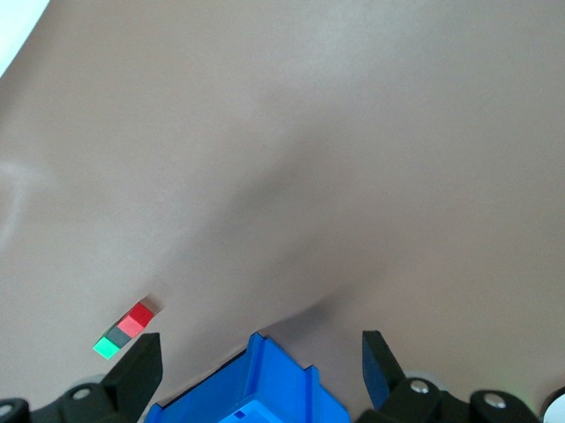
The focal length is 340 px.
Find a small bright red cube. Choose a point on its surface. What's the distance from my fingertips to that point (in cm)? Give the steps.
Where the fingertips would meet: pixel (261, 337), depth ≈ 16.4 cm
Small bright red cube: pixel (138, 317), depth ≈ 56.1 cm
Ahead = object depth - fingertip depth = 56.1 - 16.4 = 39.7 cm
Right of the fingertips ≈ -23.1 cm
Down from the fingertips ≈ 11.3 cm
Total distance = √(ahead² + right² + down²) = √(39.7² + (-23.1)² + 11.3²) = 47.3 cm
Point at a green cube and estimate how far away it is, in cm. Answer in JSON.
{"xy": [104, 347], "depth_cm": 58.1}
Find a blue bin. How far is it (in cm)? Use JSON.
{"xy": [263, 387], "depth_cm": 48.0}
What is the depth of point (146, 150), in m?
0.488
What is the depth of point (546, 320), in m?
0.537
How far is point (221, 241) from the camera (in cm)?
53.0
